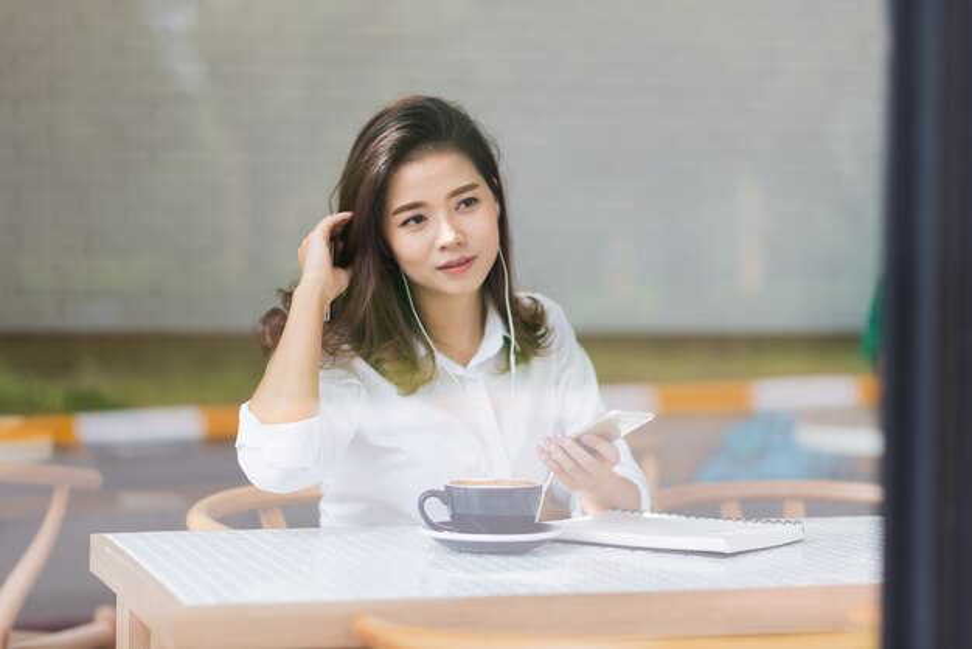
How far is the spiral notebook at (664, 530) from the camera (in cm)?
292.9
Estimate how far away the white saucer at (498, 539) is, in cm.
285.2
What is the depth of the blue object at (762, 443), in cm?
659.7
